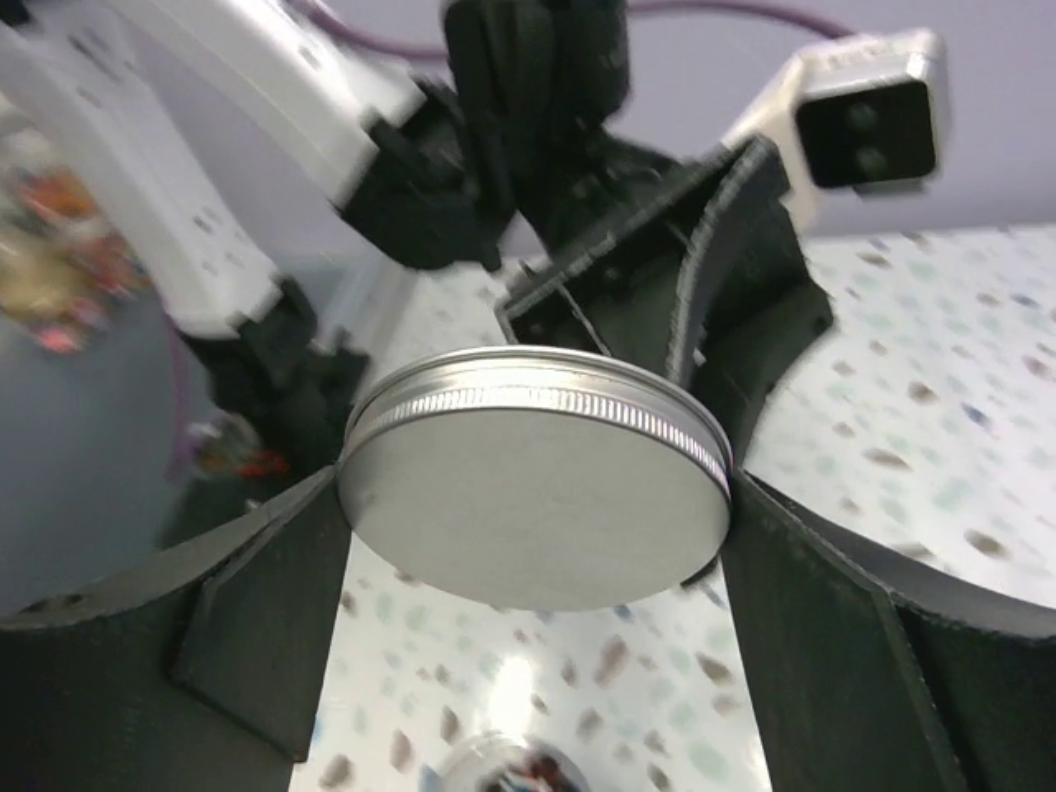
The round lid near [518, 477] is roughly 74 millimeters across.
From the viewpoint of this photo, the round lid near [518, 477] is 120 millimeters away.
